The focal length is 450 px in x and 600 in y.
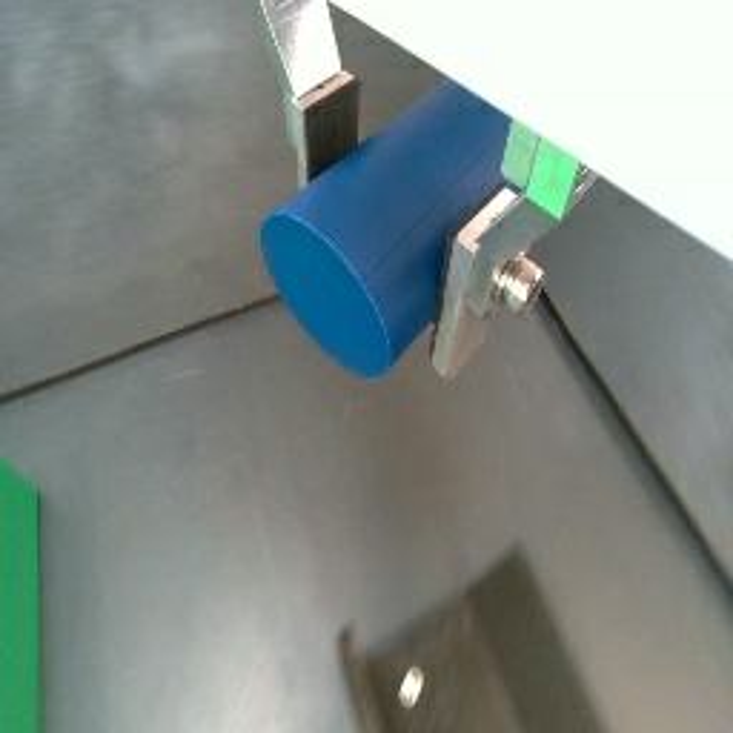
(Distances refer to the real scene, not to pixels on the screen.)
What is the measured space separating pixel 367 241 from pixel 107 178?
0.273 m

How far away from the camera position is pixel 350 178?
0.411 ft

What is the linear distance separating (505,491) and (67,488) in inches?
11.31

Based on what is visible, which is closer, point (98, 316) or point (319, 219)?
point (319, 219)

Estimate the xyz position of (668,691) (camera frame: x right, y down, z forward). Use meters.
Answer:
(0.171, 0.133, 0.244)

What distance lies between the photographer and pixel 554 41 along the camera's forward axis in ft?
0.219

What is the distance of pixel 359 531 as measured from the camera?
28.1cm

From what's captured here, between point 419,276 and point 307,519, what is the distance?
19.3 cm

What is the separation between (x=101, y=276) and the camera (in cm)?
31.8

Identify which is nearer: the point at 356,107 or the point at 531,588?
the point at 356,107

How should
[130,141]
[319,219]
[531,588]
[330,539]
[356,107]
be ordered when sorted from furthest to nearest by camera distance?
[130,141]
[330,539]
[531,588]
[356,107]
[319,219]

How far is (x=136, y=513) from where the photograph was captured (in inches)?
11.19

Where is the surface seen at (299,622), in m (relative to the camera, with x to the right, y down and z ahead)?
(-0.034, 0.109, 0.258)

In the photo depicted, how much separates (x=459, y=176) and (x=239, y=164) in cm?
24.4

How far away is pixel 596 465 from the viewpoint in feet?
0.993

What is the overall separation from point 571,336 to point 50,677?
0.375 metres

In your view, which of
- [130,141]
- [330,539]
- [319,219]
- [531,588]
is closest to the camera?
[319,219]

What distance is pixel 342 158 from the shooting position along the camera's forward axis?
0.451ft

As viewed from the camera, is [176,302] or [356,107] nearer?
[356,107]

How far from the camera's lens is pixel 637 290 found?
313 mm

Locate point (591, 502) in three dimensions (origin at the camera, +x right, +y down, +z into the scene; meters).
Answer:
(0.152, 0.065, 0.291)

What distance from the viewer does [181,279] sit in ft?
1.094

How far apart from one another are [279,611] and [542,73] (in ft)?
0.813
